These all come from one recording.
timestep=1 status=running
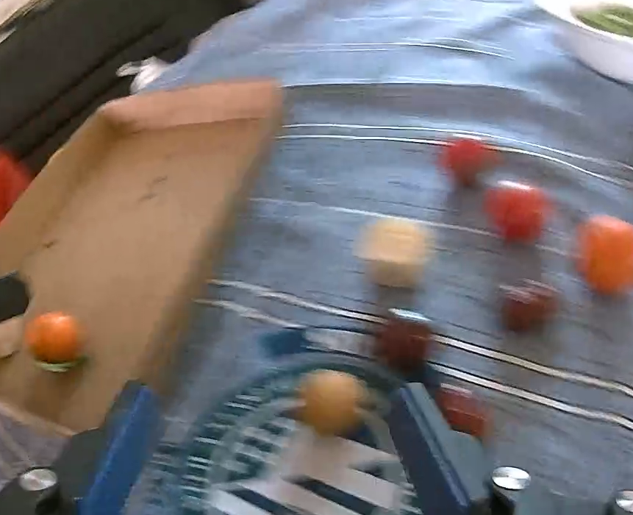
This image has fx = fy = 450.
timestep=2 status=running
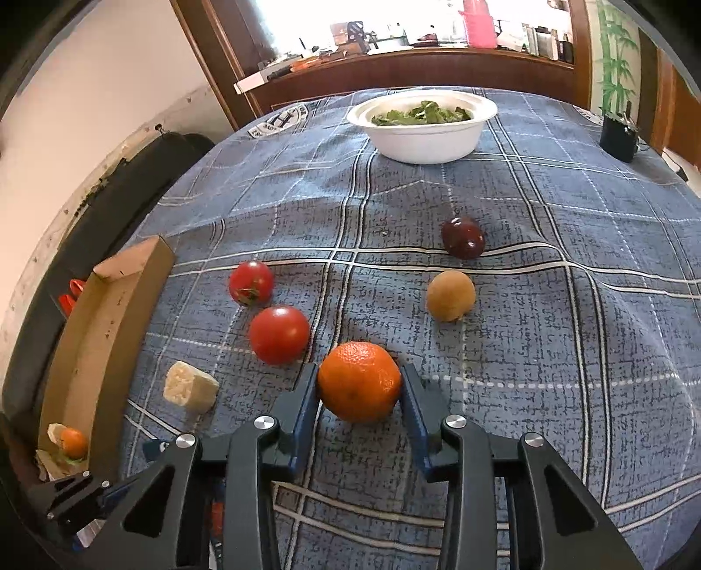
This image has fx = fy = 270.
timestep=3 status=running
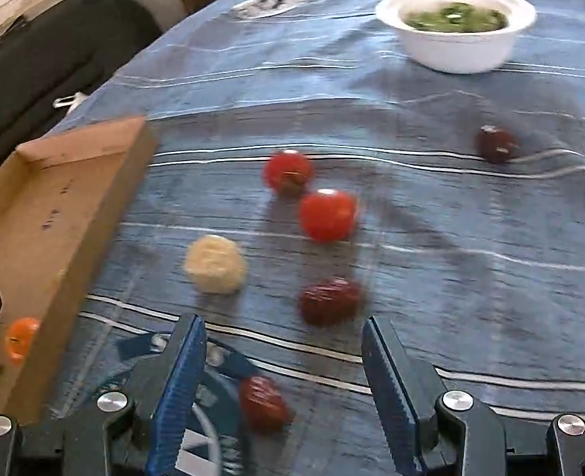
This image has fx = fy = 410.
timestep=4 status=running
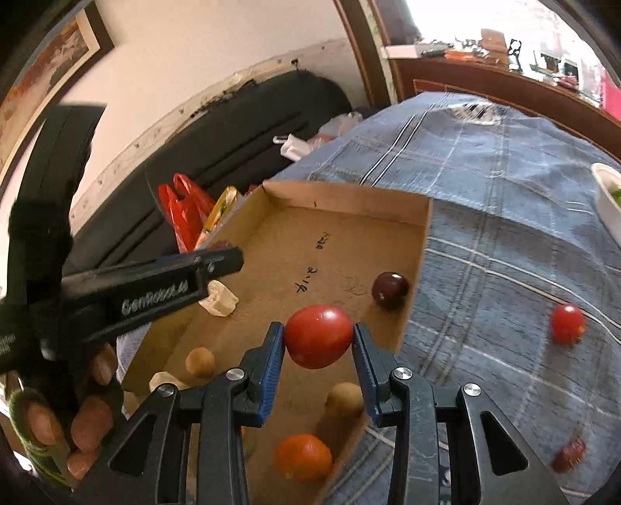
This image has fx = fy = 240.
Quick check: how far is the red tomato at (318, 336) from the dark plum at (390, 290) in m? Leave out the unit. 0.083
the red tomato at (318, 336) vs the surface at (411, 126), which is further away surface at (411, 126)
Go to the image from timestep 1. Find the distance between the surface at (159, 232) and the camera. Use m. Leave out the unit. 0.307
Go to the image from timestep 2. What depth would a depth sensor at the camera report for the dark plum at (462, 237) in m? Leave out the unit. 0.151
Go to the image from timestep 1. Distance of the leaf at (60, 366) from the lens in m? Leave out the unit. 0.232
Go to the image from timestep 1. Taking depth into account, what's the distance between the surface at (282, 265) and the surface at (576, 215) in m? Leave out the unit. 0.175
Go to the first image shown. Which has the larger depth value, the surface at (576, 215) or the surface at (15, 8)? surface at (15, 8)
